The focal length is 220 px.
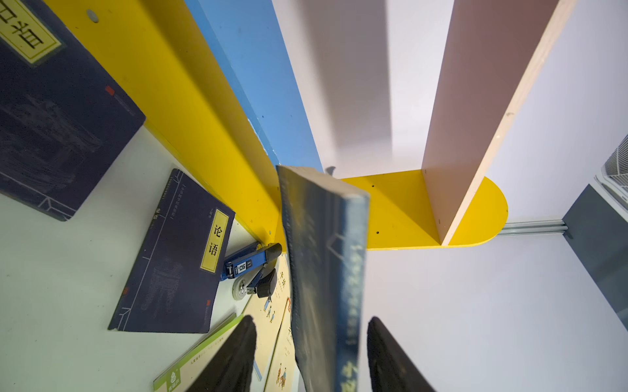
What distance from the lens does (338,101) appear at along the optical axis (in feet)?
1.94

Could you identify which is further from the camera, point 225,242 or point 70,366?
point 225,242

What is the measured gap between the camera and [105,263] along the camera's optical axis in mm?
225

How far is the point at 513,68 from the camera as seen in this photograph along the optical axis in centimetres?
20.4

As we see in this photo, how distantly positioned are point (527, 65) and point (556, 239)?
91.7 centimetres

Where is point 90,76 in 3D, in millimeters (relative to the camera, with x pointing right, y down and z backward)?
(-218, -115, -216)

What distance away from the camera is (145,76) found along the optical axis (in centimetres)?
27.0

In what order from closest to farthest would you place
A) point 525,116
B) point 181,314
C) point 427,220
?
point 181,314 < point 427,220 < point 525,116

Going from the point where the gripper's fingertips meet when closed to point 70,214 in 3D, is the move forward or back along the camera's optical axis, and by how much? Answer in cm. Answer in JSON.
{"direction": "forward", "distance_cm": 10.1}

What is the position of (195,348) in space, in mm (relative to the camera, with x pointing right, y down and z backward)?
(-172, 207, -326)

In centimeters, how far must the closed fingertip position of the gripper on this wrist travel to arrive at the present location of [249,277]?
36.9

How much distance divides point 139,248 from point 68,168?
0.341 ft

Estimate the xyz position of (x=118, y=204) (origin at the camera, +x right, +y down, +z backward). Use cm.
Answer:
(-21.1, 0.4, -24.0)

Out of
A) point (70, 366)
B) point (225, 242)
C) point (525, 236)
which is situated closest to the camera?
point (70, 366)

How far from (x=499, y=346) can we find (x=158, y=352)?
2.878ft

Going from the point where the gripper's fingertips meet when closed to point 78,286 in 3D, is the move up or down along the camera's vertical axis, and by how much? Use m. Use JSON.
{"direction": "down", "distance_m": 0.024}

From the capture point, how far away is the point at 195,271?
32.7 cm

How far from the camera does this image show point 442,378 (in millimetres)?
649

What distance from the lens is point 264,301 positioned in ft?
1.78

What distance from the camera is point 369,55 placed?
508 millimetres

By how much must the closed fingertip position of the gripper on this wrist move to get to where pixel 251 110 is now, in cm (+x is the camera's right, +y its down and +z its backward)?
(-6.7, -14.6, -15.4)

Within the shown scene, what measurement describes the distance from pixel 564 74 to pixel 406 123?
31.7 centimetres

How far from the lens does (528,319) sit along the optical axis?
670 mm

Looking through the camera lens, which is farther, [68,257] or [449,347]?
[449,347]

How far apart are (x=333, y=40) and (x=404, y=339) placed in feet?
2.77

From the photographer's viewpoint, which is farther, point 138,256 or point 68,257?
point 138,256
